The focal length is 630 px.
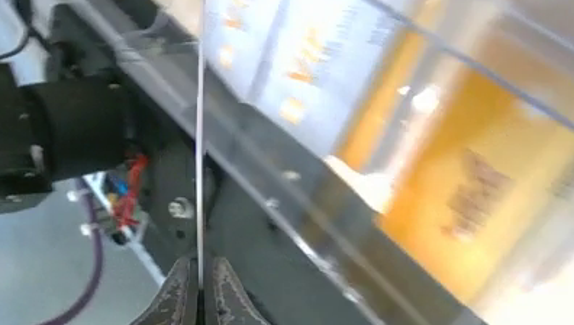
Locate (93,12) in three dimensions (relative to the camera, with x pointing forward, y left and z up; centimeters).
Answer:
(42.3, 13.4, 10.3)

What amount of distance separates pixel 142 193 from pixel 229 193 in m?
0.084

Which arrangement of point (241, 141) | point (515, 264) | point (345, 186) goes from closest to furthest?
1. point (515, 264)
2. point (345, 186)
3. point (241, 141)

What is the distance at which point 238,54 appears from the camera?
0.977 feet

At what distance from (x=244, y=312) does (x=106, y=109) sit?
298mm

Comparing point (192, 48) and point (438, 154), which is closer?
point (438, 154)

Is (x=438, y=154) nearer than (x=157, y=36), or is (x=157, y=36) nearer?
(x=438, y=154)

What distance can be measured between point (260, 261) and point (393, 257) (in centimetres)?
10.2

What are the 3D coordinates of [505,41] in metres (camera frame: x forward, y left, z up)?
(0.218, -0.072, 0.040)

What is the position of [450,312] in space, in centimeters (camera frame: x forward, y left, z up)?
(24.3, -6.1, -5.7)

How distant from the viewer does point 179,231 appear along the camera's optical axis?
388mm

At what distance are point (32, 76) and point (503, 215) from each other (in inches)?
15.70

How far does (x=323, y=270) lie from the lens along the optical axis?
0.314m

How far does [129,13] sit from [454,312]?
29.6 cm

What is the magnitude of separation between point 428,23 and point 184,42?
18.3cm

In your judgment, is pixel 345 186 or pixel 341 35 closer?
pixel 341 35

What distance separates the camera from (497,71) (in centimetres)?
21.3

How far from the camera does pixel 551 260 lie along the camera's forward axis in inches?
9.23

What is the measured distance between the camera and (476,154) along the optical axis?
219 millimetres

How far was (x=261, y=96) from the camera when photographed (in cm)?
29.2

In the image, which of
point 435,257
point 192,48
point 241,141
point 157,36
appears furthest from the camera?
point 157,36

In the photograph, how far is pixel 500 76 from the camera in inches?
8.36

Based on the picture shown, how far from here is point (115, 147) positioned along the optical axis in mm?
385
